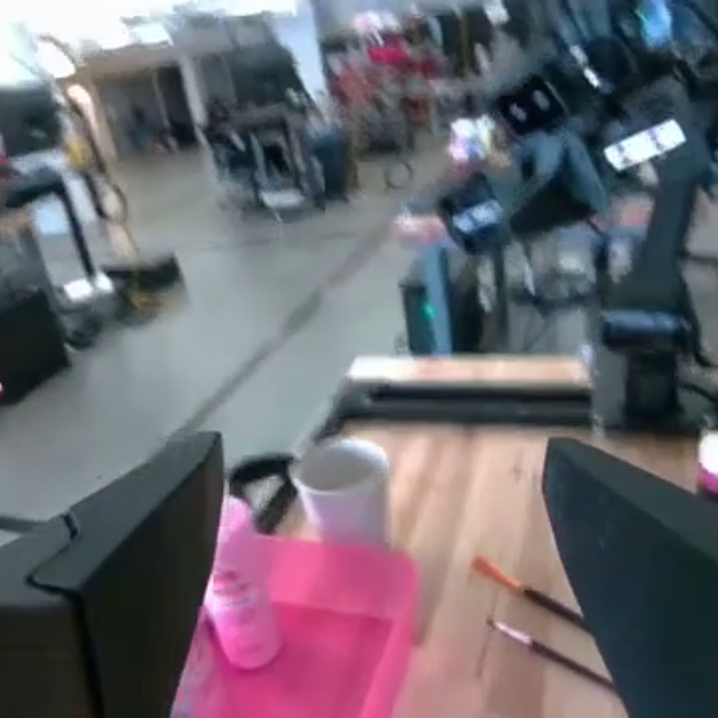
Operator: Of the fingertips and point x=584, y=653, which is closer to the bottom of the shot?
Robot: Point x=584, y=653 is closer to the bottom edge than the fingertips.
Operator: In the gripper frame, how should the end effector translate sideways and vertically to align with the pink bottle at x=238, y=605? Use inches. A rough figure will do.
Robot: Shift 3 inches left and 11 inches down.
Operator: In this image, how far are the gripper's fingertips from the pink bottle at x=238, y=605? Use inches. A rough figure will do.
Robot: The gap is 16 inches.
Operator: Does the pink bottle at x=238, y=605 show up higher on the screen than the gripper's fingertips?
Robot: No.
